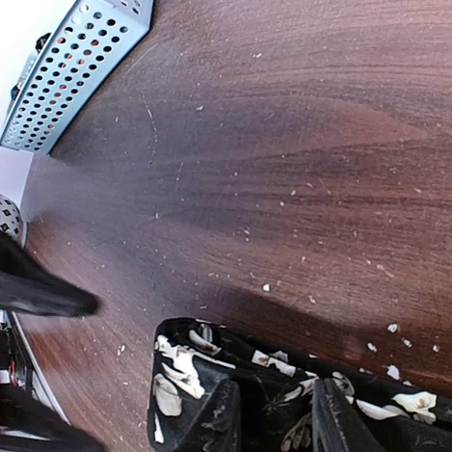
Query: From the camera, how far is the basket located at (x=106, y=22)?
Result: 9.5 inches
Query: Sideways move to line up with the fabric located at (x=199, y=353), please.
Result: 1.0 inches to the left
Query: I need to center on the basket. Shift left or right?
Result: left
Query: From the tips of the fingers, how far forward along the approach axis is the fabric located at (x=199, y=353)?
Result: 0.5 inches
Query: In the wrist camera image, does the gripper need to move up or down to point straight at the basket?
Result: up
